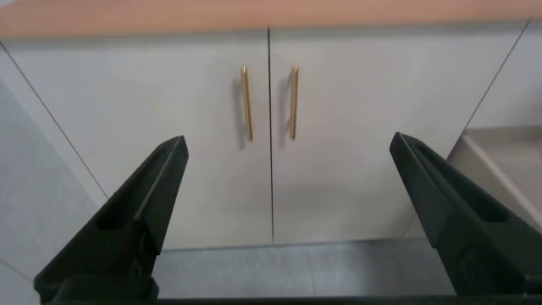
[request] Depth to the surface at <86, 149>, please. No need to be exact.
[reply] 0.53 m
[request] Could you estimate how far the surface at <196, 204> is from the camera? No need to be exact.
[reply] 0.67 m
[request] How far is the surface at <331, 139> from where the picture was taken? No need to be exact.
[reply] 0.56 m
[request] Is the surface at <122, 121> less than 1 m from the camera? Reply YES or NO.
[reply] YES
